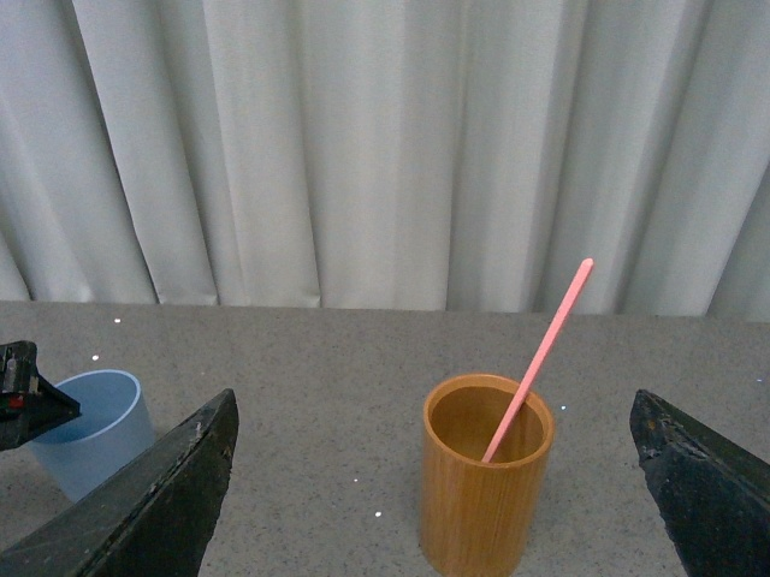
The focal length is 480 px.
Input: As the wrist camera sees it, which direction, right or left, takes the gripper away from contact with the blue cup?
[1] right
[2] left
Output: 1
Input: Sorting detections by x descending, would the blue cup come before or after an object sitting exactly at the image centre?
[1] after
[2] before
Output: 1
